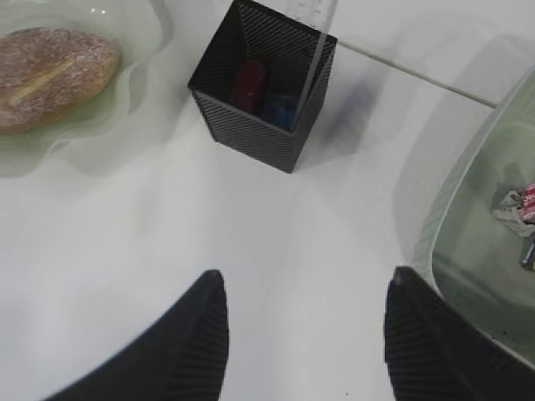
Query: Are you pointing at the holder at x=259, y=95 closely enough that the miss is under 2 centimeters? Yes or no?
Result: No
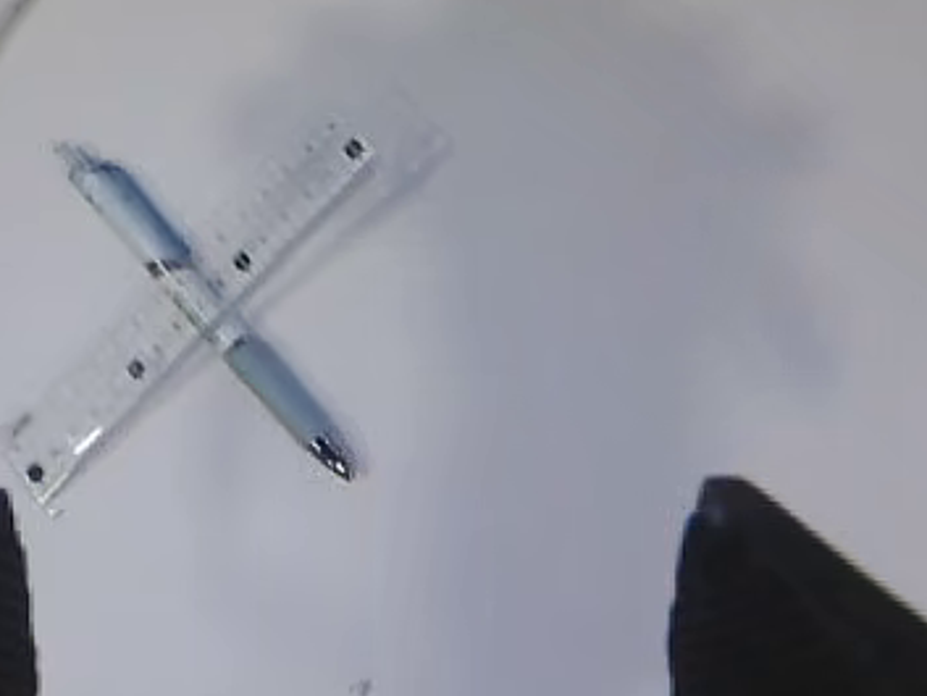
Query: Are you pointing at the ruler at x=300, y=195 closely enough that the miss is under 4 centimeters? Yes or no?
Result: No
